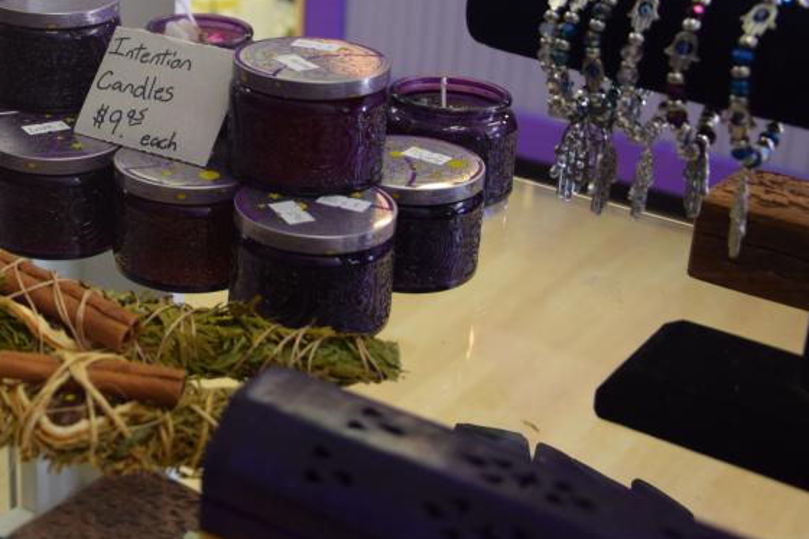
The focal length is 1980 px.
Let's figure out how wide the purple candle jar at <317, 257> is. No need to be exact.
7 centimeters.

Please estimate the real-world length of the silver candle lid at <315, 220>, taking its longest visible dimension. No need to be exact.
7 centimeters.

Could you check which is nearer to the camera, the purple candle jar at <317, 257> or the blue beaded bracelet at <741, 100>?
The blue beaded bracelet.

